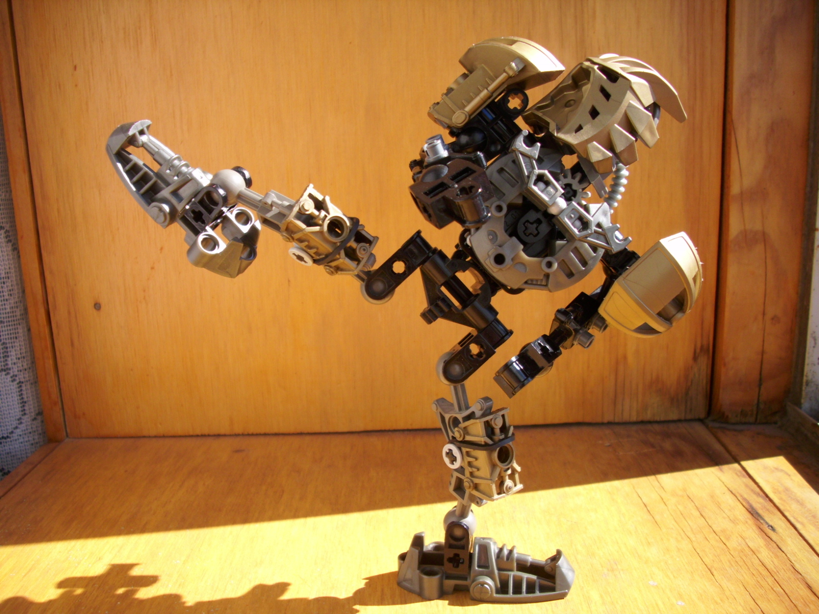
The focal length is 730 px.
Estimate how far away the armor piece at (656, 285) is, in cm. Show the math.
Opposite edges: (609, 325), (695, 247)
Physical span ≈ 3.4 cm
Span in pixels = √((695 - 609)² + (325 - 247)²) = 116 px
Depth = focal length × physical span / span in pixels = 730 × 3.4 / 116 = 21.4 cm
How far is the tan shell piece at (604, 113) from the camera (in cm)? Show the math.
Opposite edges: (572, 148), (657, 71)
Physical span ≈ 3.3 cm
Span in pixels = √((657 - 572)² + (148 - 71)²) = 115 px
Depth = focal length × physical span / span in pixels = 730 × 3.3 / 115 = 20.9 cm
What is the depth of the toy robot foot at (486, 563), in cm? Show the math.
Opposite edges: (399, 564), (574, 575)
Physical span ≈ 5.3 cm
Span in pixels = √((574 - 399)² + (575 - 564)²) = 175 px
Depth = focal length × physical span / span in pixels = 730 × 5.3 / 175 = 22.1 cm
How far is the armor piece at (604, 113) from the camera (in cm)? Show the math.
Opposite edges: (571, 146), (655, 70)
Physical span ≈ 3.3 cm
Span in pixels = √((655 - 571)² + (146 - 70)²) = 113 px
Depth = focal length × physical span / span in pixels = 730 × 3.3 / 113 = 21.3 cm
